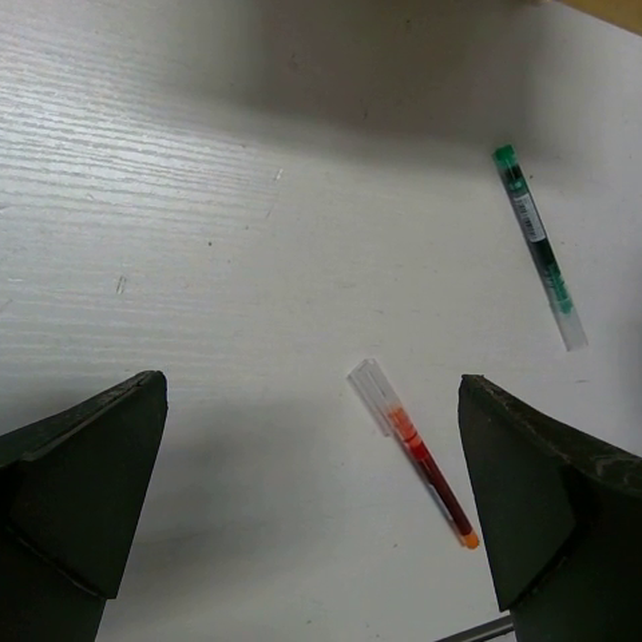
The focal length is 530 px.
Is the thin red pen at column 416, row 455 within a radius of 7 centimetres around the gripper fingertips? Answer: No.
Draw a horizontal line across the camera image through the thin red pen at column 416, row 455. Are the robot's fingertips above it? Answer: Yes.
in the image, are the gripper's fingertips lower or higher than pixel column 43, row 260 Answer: Lower.
